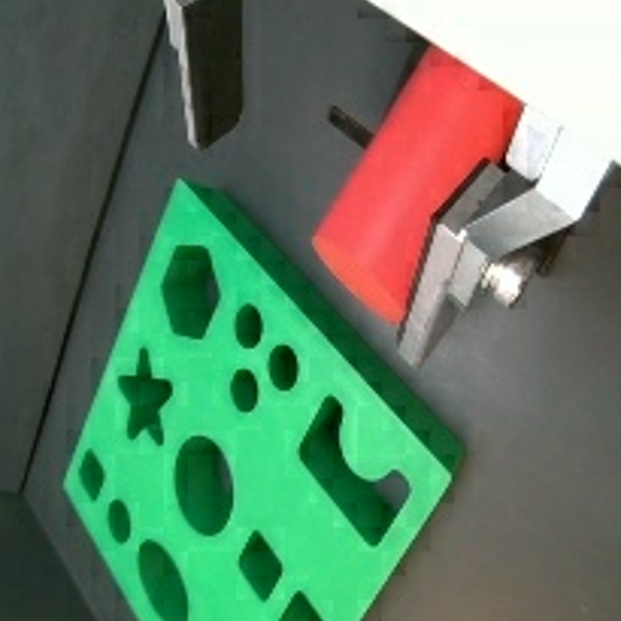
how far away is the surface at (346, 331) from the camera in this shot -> Approximately 31.1cm.
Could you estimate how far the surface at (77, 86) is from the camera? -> Somewhere near 38.4cm.
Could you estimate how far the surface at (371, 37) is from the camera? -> It's about 31.8cm away.
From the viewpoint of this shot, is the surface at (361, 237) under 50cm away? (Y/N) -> Y
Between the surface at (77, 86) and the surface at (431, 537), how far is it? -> Estimated: 37.8cm.
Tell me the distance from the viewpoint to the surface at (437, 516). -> 30.5cm, roughly.
